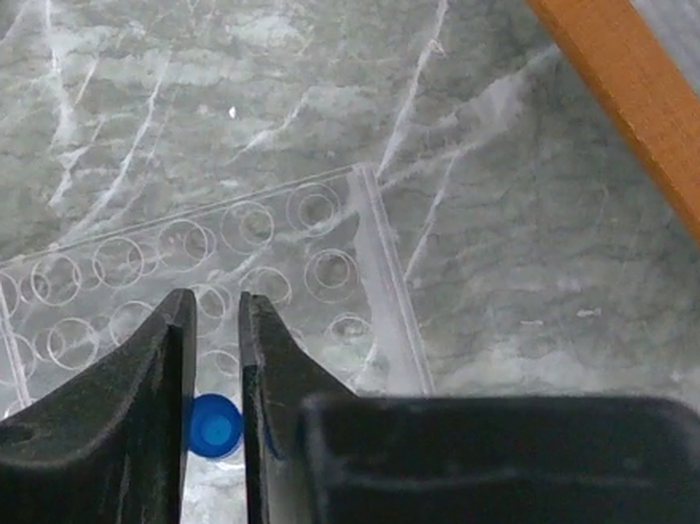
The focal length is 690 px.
Which has more distance from the camera: the spot at pixel (64, 397) or the spot at pixel (686, 250)?
a) the spot at pixel (64, 397)
b) the spot at pixel (686, 250)
b
How far apart, point to point, are the spot at pixel (224, 101) and the spot at pixel (153, 505)?
a) 15 cm
b) 74 cm
c) 162 cm
d) 34 cm
a
Report the depth value at the spot at pixel (153, 505).
a) 9 cm
b) 13 cm
a
Determine whether the spot at pixel (638, 129) is located at a distance greater than 30 cm from the camera.
a) Yes
b) No
b
Along the viewing direction, how far away is the spot at pixel (16, 113)?
a) 11 cm
b) 3 cm
c) 22 cm
d) 6 cm
c
Can you tell how far the spot at pixel (64, 171) is from the camera?
a) 73 cm
b) 22 cm
c) 40 cm
d) 12 cm
b
